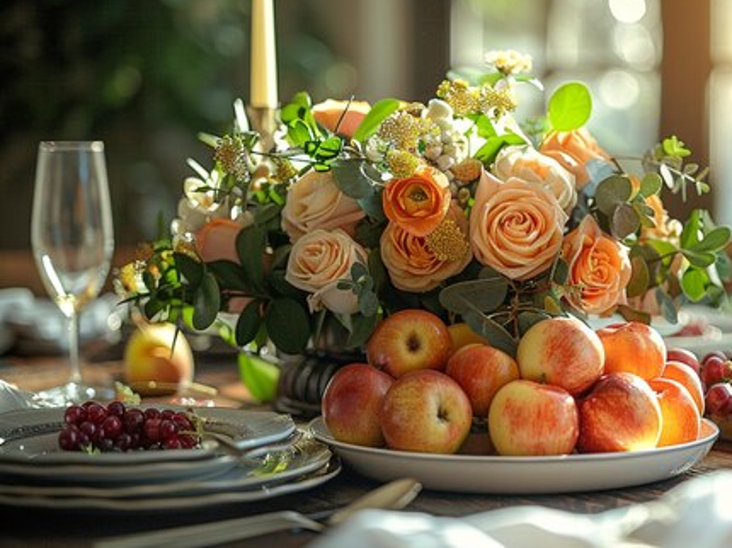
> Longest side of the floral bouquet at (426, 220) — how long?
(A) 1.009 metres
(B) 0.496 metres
B
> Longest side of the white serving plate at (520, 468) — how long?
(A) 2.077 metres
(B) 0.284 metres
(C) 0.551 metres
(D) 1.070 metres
B
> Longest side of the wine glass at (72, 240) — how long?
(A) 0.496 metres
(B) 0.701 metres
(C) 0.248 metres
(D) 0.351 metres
C
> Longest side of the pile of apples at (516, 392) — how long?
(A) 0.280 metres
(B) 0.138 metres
A
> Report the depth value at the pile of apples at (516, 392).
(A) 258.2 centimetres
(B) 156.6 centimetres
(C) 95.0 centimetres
B
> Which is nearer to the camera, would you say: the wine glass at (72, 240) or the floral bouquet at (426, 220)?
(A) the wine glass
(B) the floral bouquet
B
